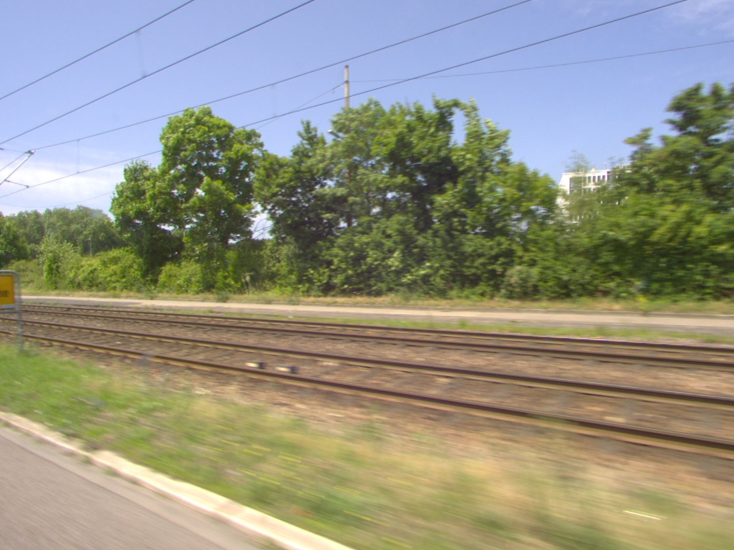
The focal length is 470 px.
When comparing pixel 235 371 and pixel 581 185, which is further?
pixel 581 185

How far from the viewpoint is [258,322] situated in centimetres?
1452

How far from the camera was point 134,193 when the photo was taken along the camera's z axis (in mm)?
33679

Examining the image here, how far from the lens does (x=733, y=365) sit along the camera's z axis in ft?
20.6

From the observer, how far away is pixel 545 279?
17102 mm

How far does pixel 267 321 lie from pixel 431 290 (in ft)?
26.2

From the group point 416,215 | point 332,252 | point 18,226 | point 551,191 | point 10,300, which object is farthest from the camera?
point 18,226

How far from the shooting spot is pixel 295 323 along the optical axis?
1364 cm

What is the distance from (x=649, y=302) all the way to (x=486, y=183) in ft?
23.4

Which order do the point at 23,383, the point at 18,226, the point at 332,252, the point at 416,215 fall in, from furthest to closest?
the point at 18,226
the point at 332,252
the point at 416,215
the point at 23,383

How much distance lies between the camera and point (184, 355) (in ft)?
30.6

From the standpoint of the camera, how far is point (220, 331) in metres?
12.6

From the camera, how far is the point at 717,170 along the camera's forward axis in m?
14.1

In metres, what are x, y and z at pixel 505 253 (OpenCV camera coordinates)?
(5.44, -0.80, 18.16)

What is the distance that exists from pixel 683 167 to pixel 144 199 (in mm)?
32454

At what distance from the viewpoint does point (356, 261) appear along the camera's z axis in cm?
2206

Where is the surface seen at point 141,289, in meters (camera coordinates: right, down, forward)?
(-16.63, 1.08, 34.98)

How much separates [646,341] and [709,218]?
290 inches

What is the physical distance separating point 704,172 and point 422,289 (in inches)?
421

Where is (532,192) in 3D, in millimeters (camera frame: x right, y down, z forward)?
(6490, -3116, 18105)

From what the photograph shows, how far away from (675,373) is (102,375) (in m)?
7.95

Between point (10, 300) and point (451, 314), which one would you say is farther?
point (451, 314)

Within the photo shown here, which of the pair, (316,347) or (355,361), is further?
(316,347)
